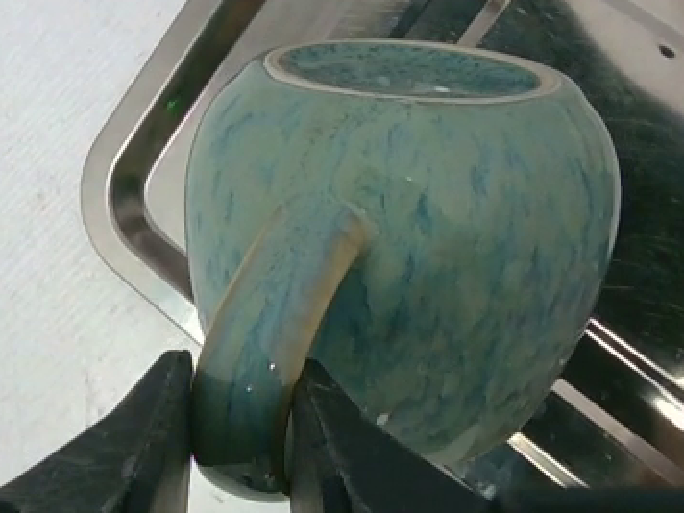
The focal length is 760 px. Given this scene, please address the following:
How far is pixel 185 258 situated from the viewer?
0.275m

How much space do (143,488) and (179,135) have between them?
207 mm

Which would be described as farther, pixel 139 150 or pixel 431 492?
pixel 139 150

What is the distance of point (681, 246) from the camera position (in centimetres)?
24.6

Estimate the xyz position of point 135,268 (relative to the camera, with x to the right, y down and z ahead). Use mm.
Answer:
(-76, 4, 271)

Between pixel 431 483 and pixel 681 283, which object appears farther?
pixel 681 283

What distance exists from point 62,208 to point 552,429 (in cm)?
19.4

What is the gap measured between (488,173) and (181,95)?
14.6 centimetres

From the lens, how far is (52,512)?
68 mm

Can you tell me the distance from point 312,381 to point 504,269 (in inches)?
2.26

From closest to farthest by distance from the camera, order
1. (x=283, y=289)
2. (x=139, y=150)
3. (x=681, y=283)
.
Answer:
(x=283, y=289), (x=681, y=283), (x=139, y=150)

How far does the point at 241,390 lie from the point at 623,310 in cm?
16.0

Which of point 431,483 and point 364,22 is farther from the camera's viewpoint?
point 364,22

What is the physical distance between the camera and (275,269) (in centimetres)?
13.9

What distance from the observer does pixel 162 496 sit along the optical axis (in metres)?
0.099

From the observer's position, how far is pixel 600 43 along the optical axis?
0.249 metres

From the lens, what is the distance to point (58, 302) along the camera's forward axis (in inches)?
11.23

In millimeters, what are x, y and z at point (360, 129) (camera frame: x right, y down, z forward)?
(3, -26, 160)

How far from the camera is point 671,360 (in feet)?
0.810

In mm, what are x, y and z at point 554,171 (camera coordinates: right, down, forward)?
(45, -18, 168)

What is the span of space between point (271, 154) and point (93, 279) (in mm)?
147

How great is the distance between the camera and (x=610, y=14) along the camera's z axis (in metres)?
0.248

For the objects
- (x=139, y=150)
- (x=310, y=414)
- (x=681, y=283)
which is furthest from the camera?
(x=139, y=150)
